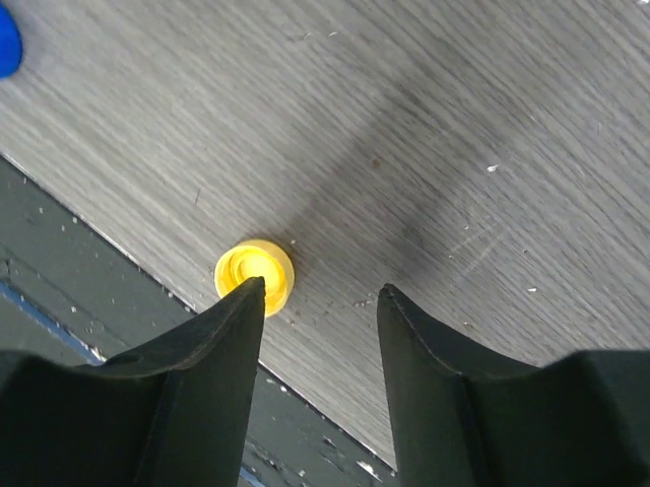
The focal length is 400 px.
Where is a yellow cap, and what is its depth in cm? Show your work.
Position in the image: (256, 261)
Edge pixels: (219, 258), (291, 289)
Size in the image = sqrt((291 - 219)**2 + (289 - 258)**2) = 78 px
True size ~ 3.1 cm
Distance from the camera = focal length * true size / size in the image = 400 * 3.1 / 78 = 15.9 cm
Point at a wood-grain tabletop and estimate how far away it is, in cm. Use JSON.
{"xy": [457, 122], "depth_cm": 13.2}
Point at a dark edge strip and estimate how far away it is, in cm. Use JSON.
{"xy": [61, 294], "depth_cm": 18.8}
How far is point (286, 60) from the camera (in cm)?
13.4
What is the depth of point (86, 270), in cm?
18.0
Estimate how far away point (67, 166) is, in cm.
16.4
